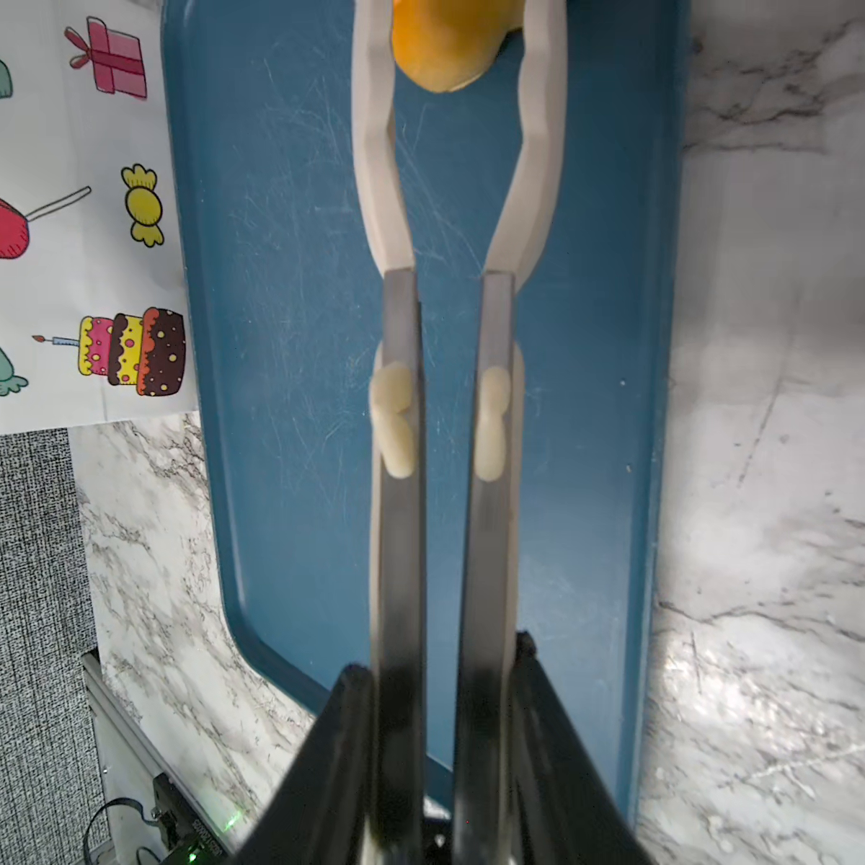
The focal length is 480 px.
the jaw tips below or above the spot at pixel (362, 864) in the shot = above
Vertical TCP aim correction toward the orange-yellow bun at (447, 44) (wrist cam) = up
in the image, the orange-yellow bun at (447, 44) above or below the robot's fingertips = above
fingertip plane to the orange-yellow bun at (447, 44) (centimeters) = 11
